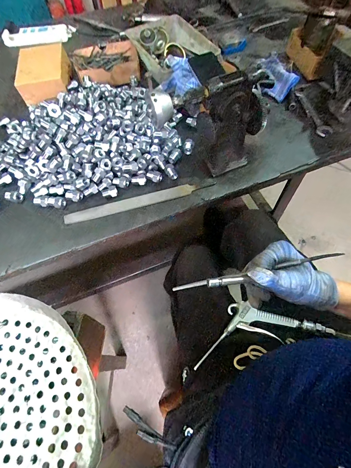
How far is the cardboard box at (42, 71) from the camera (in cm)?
65.5
